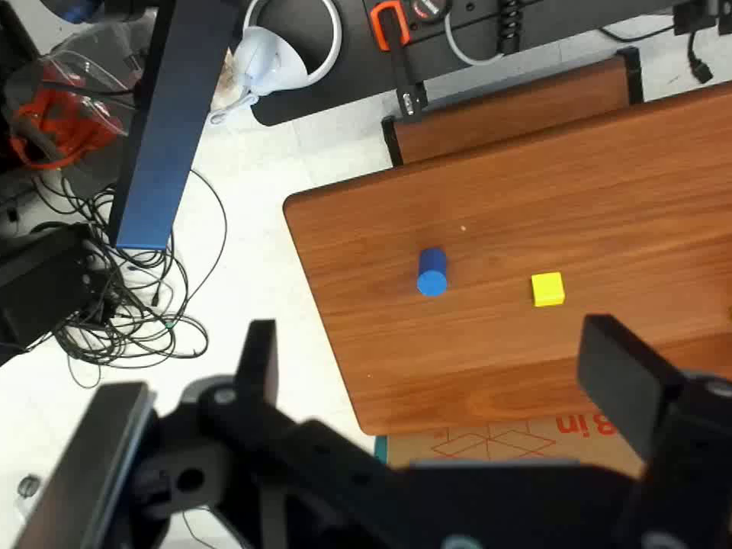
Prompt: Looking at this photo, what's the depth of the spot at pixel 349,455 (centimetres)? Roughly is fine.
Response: 9 cm

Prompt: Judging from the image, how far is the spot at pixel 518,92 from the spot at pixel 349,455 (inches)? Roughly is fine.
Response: 47 in

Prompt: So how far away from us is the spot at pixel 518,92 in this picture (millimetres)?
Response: 1167 mm

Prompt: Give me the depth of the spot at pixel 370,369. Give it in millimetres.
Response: 730 mm

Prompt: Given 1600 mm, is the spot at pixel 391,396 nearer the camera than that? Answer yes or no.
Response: yes

